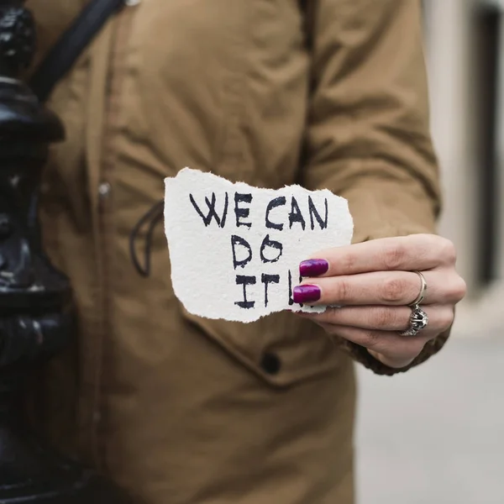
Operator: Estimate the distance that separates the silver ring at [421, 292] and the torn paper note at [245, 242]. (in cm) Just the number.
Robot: 10.1
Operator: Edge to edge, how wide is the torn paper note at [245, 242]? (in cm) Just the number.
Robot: 9.4
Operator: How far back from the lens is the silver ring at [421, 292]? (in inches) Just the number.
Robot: 24.5
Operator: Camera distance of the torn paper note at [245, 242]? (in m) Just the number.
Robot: 0.596
